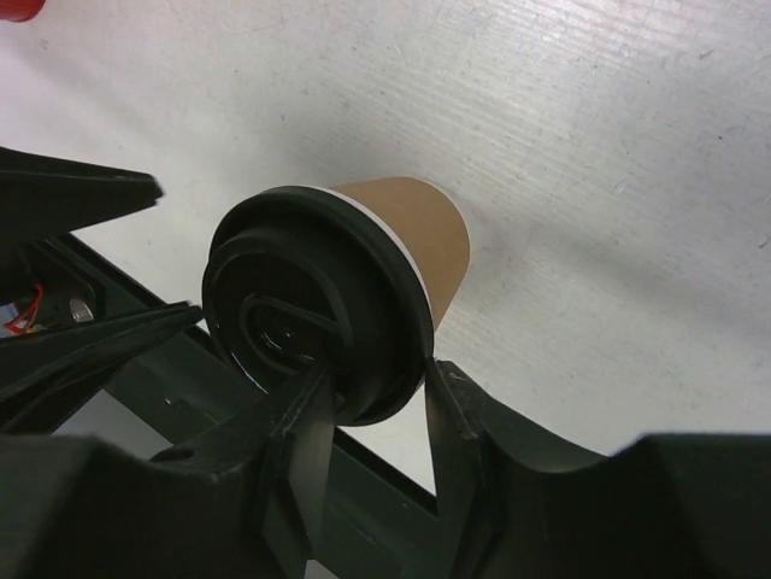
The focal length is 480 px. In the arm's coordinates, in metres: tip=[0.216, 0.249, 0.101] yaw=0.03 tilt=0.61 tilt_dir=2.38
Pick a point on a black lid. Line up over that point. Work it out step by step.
Black lid: at (306, 282)
Spot straight below the gripper: (373, 347)
Gap right in the image ≈ -0.016 m
Gap up in the image ≈ 0.023 m
Image right, in the arm's axes = (cos(yaw), sin(yaw)) = (cos(0.03), sin(0.03)) = (1.000, 0.030)
Image up, in the arm's axes = (-sin(yaw), cos(yaw)) = (-0.030, 1.000)
Move = gap right × image right + gap up × image up = -0.016 × (1.000, 0.030) + 0.023 × (-0.030, 1.000) = (-0.017, 0.023) m
Goal = tip + move = (0.216, 0.249) + (-0.017, 0.023) = (0.199, 0.272) m
Distance to move = √((-0.017)² + 0.023²) = 0.029 m
Lined up already (within 0.02 m)? 0.029 ≥ 0.02, so no
